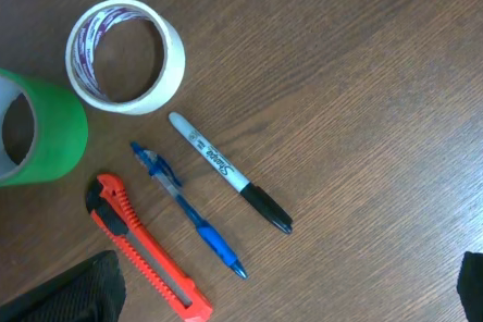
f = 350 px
I want to add a text label beside the white tape roll on its side facing the gripper. Should it go to the left or right of the white tape roll?

right

If the gripper moved a little to the left in this view, would it get closer to the white tape roll?

yes

